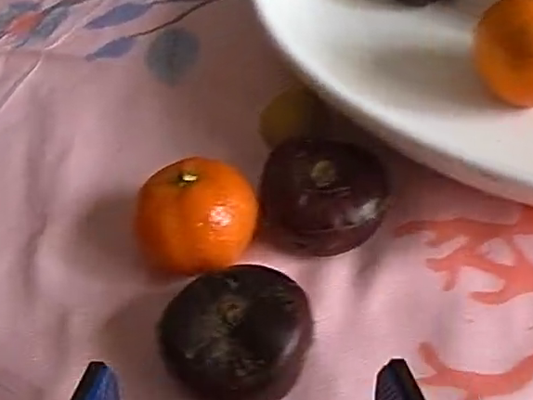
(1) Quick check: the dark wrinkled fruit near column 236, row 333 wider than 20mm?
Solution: Yes
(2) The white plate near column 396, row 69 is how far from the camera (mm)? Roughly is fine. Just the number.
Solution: 213
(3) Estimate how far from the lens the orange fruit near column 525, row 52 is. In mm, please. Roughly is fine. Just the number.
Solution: 167
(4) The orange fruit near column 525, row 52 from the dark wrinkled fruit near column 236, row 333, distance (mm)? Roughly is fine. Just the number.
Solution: 129
